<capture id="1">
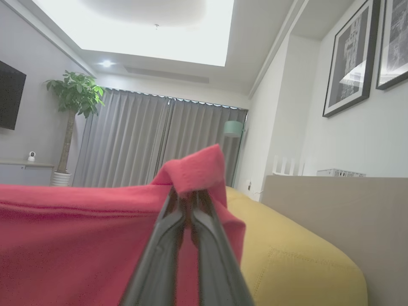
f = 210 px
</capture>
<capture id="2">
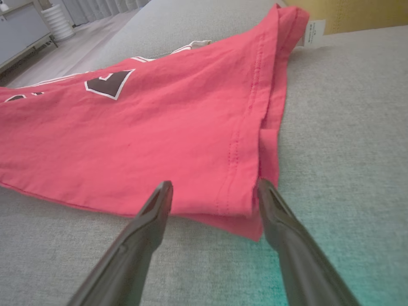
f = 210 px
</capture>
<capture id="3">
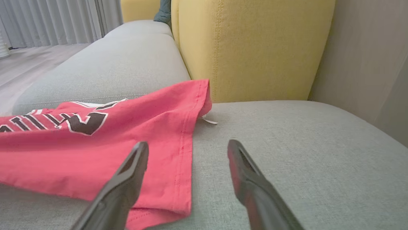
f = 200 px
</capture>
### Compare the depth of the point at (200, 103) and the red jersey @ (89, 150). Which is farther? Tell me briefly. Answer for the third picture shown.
The point at (200, 103), I'd say.

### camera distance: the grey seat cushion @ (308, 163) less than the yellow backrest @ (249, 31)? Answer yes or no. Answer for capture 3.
yes

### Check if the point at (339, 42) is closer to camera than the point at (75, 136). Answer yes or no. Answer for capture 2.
no

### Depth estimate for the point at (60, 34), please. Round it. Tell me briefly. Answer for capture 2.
Around 9 feet.

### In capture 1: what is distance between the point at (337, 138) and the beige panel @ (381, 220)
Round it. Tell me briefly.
Estimated: 3 feet.

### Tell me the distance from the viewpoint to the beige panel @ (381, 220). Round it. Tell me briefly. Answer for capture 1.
The beige panel @ (381, 220) sits about 2 feet away.

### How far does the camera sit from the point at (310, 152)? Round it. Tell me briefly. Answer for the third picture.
About 1 foot from the camera.

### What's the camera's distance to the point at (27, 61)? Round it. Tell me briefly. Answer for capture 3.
Close to 7 feet.

